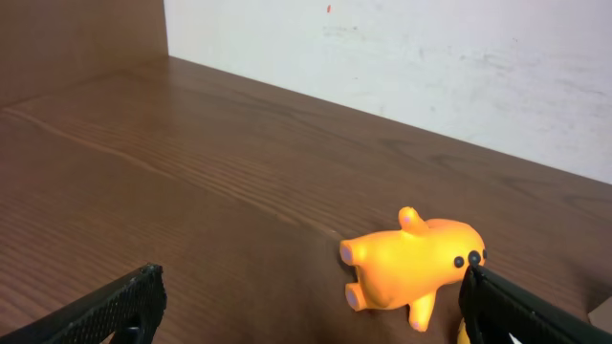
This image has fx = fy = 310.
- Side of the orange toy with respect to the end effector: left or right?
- Easy: right.
